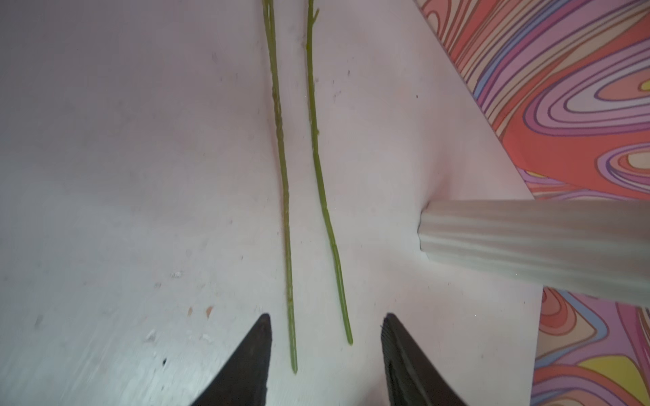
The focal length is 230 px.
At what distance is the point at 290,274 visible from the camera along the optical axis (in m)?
0.203

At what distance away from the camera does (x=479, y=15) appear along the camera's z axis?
1.085ft

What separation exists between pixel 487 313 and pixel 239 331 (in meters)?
0.458

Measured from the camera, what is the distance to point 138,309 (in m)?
0.146

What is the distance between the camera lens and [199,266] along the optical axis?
0.541 feet

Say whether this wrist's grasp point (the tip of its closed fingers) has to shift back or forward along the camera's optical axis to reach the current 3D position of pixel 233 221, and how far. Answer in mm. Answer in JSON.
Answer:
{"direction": "forward", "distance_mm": 84}

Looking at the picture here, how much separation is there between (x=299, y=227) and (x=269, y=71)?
0.130 m

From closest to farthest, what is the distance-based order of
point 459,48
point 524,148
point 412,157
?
point 412,157
point 459,48
point 524,148

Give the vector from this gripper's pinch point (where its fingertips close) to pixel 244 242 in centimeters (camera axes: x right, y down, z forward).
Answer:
(-6.6, -1.9, 8.8)

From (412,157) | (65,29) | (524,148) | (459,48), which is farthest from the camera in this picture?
(524,148)

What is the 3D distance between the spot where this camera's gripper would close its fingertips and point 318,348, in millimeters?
153

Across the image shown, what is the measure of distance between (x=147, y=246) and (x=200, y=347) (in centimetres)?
7.8

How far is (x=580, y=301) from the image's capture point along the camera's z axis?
605 millimetres

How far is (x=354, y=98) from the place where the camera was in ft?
0.815

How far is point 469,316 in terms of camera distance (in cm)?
39.0

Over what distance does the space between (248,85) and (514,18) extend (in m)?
0.387

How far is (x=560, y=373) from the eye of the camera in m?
0.577

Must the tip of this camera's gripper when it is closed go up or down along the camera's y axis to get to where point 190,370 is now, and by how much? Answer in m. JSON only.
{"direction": "down", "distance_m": 0.063}

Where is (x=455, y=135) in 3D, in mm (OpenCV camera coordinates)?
(207, -96, 367)

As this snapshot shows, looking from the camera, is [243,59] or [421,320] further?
[421,320]

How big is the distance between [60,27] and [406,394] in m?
0.230

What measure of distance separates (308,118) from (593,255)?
0.259 m

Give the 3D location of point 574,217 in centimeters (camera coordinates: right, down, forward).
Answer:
(21.2, 1.4, 19.5)

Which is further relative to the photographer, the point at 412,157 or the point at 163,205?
the point at 412,157

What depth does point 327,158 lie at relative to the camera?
0.228 meters

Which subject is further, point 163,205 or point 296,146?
point 296,146

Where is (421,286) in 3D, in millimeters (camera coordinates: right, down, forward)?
(130, 112, 314)
